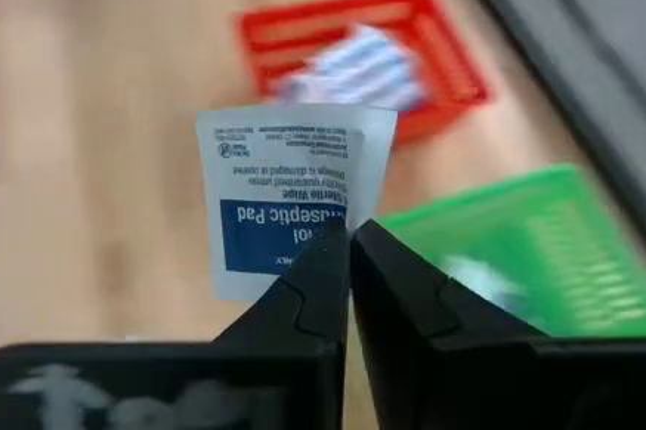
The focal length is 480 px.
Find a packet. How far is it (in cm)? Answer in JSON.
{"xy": [293, 157], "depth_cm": 10.5}
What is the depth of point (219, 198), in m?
0.112
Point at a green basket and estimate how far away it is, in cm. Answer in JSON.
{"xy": [529, 225], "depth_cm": 32.9}
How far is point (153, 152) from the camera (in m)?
0.338
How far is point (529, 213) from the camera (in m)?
0.326
